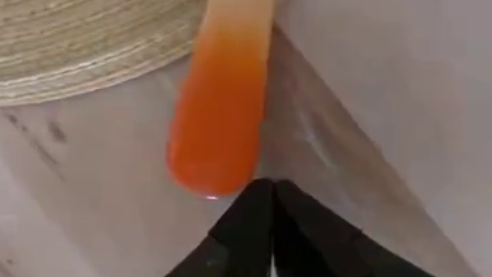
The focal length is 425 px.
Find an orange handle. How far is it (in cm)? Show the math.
Location: (225, 86)
Opposite edges: (196, 37), (269, 46)
Apparent size = √((269 - 196)² + (46 - 37)²) = 74 px
Physical size ≈ 1.5 cm
Depth = focal length · physical size / apparent size = 425 · 1.5 / 74 = 8.6 cm
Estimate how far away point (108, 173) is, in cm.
10.4
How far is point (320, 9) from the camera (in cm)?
8.5
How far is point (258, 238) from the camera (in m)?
0.07
